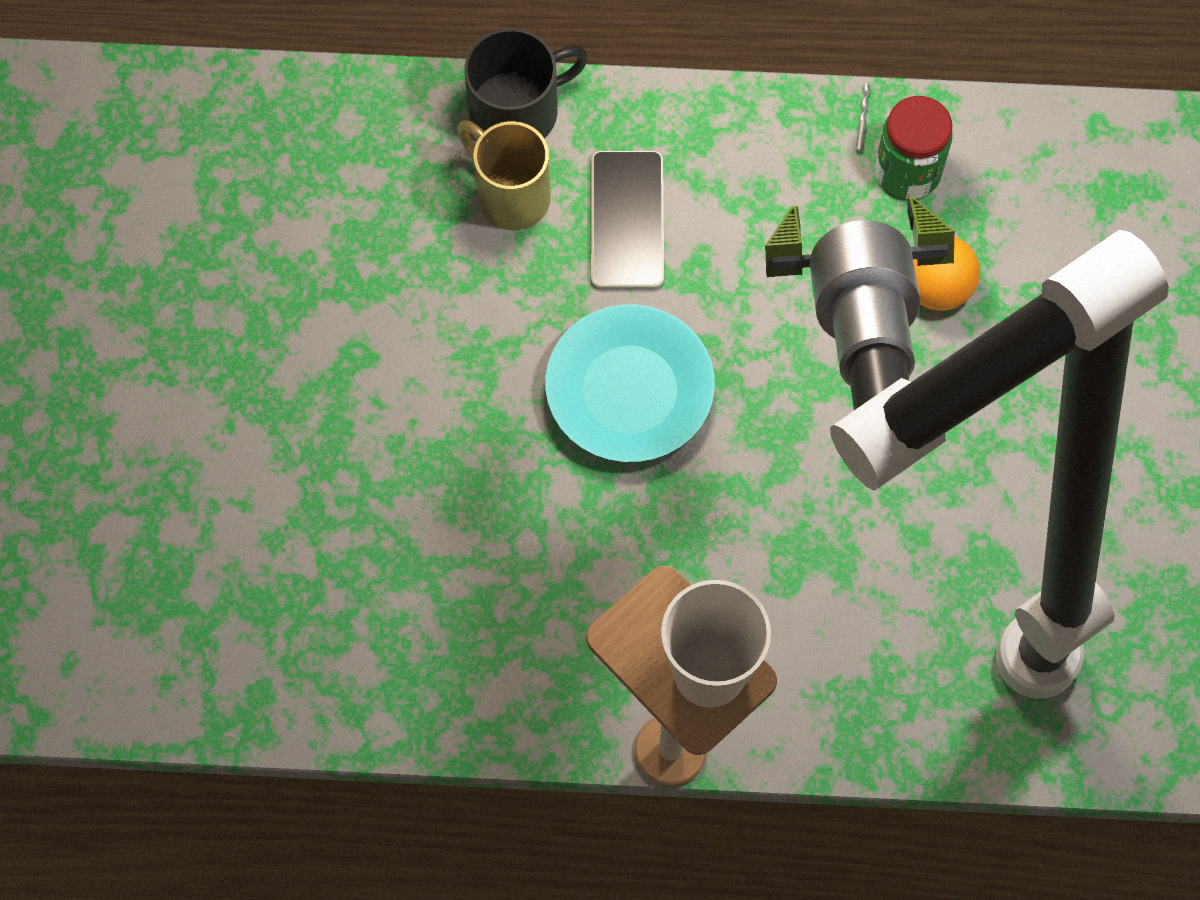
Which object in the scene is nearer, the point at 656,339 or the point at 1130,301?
the point at 1130,301

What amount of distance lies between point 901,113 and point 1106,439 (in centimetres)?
60.0

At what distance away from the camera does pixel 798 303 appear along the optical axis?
7.562ft

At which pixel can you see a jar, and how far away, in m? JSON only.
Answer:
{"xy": [914, 147], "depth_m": 2.251}

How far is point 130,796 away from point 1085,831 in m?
1.09

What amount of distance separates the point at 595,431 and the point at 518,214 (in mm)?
222

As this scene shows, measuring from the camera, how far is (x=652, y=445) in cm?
224.0

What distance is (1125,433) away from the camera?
2260 millimetres

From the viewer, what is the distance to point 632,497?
7.343 feet

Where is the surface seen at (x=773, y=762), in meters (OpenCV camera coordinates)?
(0.153, 0.275, 2.153)

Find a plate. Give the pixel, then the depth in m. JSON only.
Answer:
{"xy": [630, 383], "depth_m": 2.273}

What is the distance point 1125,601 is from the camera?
220.4 cm

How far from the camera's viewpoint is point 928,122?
2.26 metres

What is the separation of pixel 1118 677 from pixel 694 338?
492 mm

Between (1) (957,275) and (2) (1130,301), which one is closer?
(2) (1130,301)

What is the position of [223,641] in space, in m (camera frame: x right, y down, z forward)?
(-0.337, 0.172, 2.191)

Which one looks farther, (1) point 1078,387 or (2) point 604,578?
(2) point 604,578

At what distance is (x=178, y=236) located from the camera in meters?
2.33

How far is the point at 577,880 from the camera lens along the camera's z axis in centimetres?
277.1
